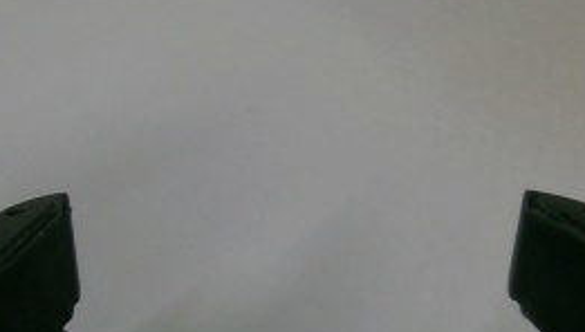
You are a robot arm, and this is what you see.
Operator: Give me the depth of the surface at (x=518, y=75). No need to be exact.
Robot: 9 in
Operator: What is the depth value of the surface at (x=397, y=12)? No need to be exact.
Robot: 10 in
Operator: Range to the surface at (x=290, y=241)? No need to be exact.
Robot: 6 in
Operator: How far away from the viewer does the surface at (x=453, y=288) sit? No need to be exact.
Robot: 6 in
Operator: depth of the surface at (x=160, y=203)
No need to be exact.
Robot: 6 in
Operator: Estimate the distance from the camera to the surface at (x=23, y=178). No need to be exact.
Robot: 6 in
